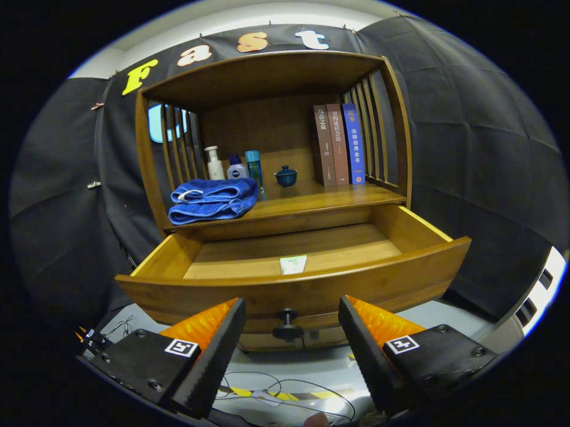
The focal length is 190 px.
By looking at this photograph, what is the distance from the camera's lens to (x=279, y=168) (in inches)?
26.13

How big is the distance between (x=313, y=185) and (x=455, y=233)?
0.747m

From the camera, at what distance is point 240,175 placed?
22.29 inches

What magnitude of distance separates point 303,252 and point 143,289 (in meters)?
0.314

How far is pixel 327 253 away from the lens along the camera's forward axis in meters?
0.385

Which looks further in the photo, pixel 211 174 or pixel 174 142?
pixel 211 174

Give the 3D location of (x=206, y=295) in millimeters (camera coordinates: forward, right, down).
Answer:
(183, -87, 101)

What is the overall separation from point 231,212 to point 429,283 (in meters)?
0.357

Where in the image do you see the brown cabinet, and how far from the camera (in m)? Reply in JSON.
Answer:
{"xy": [270, 77], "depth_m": 0.386}

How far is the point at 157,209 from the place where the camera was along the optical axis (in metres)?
0.343

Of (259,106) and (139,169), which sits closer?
(259,106)

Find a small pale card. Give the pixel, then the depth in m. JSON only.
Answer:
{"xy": [293, 264], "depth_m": 0.353}

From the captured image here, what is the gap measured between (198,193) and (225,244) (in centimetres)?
17.9

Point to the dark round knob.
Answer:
(287, 325)

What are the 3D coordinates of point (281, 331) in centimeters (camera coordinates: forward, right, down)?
(15.4, -0.4, 13.0)

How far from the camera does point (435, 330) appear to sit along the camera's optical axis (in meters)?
0.055

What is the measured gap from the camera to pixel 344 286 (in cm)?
17.8

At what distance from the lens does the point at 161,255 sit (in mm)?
310

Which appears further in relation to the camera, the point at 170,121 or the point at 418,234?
the point at 170,121

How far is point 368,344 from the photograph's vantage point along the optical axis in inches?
2.62
